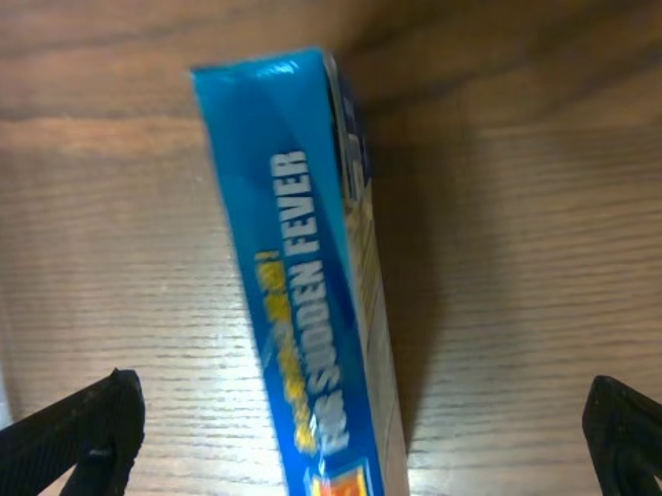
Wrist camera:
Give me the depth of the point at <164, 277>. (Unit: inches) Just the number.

8.2

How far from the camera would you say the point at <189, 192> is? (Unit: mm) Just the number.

197

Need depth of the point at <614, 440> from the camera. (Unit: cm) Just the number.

8.1

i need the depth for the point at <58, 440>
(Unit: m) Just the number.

0.073

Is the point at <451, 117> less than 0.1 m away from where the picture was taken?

no

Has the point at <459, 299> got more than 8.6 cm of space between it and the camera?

yes

